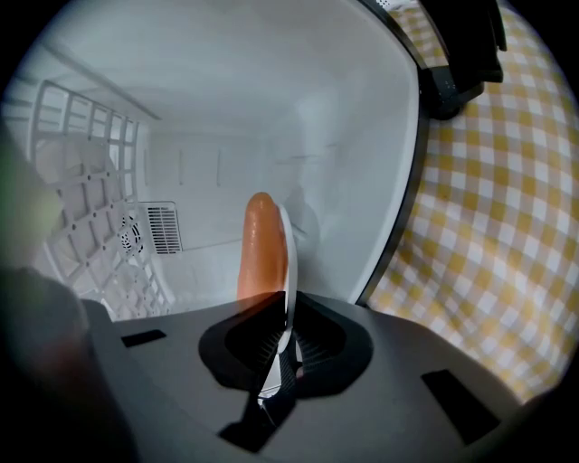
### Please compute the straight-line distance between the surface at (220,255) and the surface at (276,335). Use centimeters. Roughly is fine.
approx. 19 cm

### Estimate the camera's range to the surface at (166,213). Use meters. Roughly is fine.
approx. 0.17 m

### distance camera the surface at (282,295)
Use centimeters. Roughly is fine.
approx. 10 cm

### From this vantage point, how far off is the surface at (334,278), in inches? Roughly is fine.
approx. 3 in

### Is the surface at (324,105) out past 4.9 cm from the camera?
yes

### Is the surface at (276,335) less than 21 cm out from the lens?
yes

